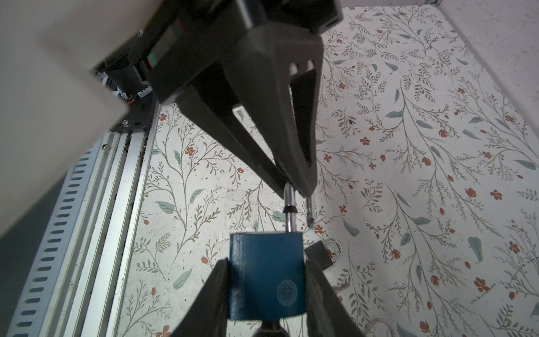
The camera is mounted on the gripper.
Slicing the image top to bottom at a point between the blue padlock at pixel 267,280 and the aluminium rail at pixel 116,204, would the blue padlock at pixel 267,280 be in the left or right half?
Right.
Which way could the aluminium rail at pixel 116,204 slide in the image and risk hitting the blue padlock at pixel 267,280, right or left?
Right.
